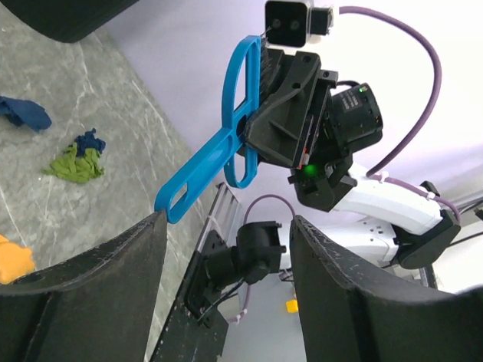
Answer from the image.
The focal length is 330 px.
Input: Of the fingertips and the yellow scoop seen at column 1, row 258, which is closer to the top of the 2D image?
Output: The fingertips
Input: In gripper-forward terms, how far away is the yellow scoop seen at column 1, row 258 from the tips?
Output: 1.9 in
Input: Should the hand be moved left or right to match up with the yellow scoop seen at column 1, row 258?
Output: Left
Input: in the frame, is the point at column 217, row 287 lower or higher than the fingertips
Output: Lower
